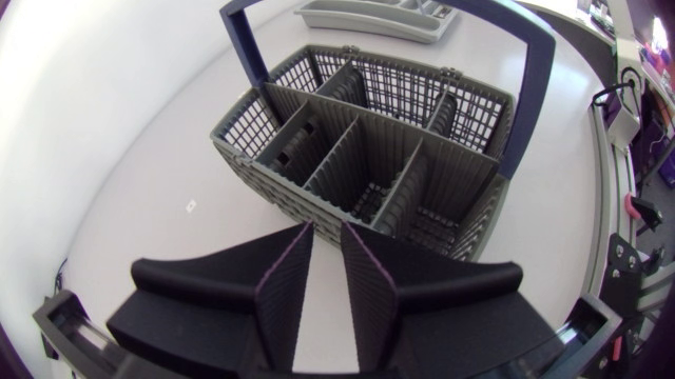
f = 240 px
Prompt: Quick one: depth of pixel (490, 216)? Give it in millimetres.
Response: Around 111 millimetres.

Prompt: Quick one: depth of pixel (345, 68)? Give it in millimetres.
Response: Around 229 millimetres.

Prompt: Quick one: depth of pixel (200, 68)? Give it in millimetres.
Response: Around 569 millimetres.

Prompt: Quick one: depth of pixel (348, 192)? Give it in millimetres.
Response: Around 212 millimetres.

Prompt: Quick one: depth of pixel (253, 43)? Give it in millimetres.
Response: Around 189 millimetres.

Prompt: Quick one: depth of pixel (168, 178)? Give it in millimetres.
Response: Around 359 millimetres.

